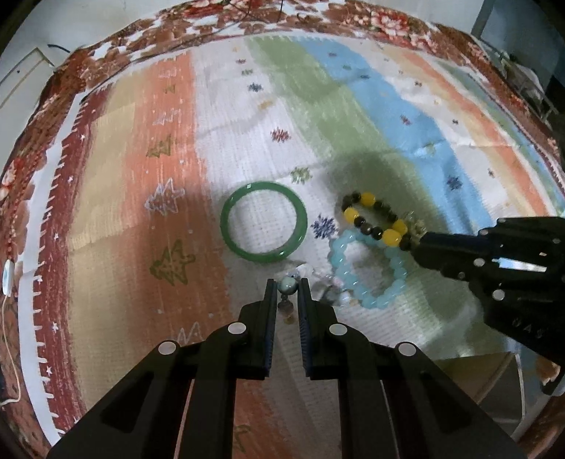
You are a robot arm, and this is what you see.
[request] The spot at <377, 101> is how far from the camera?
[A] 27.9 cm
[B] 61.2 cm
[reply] [A]
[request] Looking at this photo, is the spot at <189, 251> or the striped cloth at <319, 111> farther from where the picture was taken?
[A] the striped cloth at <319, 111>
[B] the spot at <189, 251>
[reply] [A]
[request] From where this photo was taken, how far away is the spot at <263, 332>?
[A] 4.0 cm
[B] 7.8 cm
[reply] [B]
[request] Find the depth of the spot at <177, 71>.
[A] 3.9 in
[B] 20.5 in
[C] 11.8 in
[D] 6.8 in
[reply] [C]
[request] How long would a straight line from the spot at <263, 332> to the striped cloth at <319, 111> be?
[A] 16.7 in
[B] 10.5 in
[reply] [B]
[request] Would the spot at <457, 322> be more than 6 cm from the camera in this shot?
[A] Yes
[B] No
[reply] [A]
